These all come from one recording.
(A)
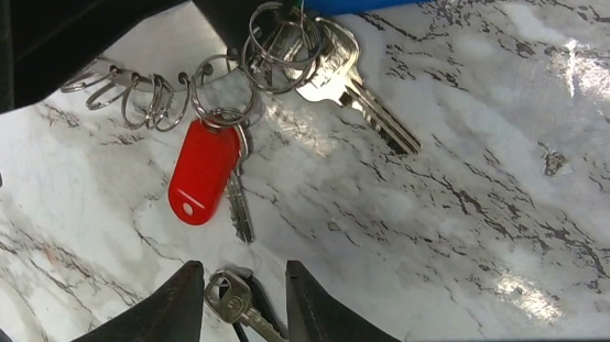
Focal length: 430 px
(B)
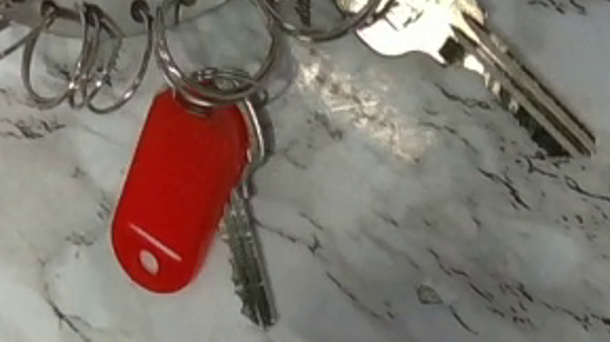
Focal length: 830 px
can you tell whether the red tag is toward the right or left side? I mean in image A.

left

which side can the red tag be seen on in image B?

left

